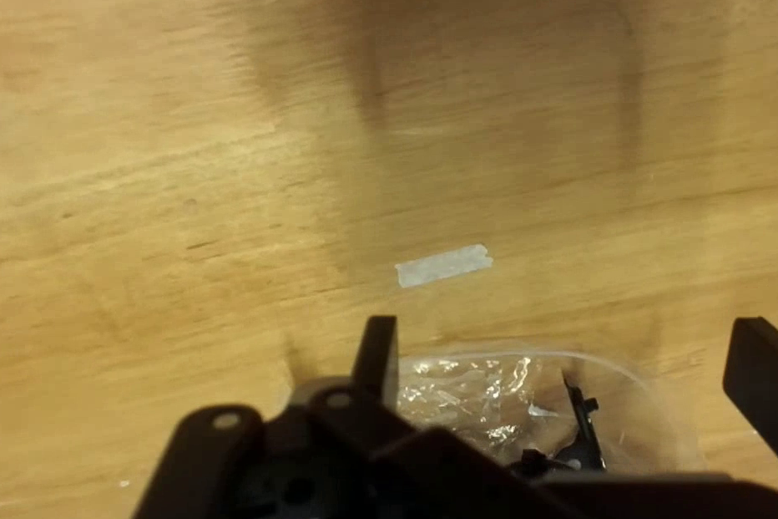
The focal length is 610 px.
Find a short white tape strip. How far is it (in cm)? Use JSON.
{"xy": [445, 265], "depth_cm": 26.4}
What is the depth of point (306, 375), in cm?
29.0
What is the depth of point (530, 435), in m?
0.33
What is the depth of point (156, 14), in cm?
20.2
